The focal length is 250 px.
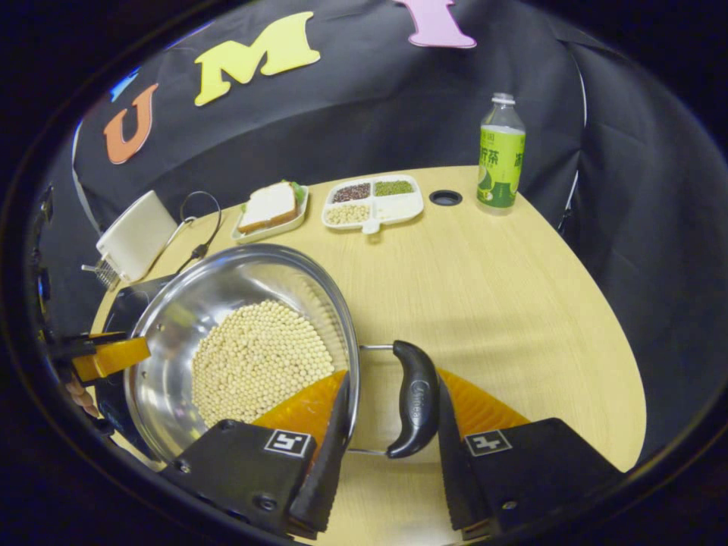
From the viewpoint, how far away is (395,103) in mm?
444

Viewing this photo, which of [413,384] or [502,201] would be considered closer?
[413,384]

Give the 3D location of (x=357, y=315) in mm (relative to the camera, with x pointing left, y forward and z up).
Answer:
(7, 246, -49)

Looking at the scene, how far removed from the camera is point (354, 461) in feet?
0.445

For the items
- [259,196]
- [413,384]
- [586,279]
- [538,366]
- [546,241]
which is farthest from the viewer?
[259,196]

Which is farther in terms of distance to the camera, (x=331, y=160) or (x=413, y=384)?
(x=331, y=160)

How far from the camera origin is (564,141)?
1.368 feet

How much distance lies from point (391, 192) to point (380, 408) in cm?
35.3

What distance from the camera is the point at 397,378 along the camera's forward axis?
0.619 ft

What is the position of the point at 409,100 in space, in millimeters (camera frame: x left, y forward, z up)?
(-94, 435, 470)

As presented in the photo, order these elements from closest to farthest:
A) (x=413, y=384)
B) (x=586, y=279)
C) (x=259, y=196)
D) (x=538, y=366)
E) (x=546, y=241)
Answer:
(x=413, y=384)
(x=538, y=366)
(x=586, y=279)
(x=546, y=241)
(x=259, y=196)

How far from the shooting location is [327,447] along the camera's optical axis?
6.5 cm

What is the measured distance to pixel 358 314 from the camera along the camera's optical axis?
0.808 feet

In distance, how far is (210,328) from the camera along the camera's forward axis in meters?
0.233

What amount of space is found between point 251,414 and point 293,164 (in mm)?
613

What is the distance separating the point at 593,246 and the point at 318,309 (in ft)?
2.588

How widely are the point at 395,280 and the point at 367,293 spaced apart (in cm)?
3.5

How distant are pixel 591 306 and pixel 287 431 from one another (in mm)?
304

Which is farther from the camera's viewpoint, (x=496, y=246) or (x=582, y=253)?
(x=582, y=253)

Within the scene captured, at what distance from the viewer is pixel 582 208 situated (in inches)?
19.75

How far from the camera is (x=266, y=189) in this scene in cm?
44.5

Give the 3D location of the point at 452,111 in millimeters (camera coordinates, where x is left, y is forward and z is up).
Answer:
(-205, 450, 460)

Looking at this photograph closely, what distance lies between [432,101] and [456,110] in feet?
0.213
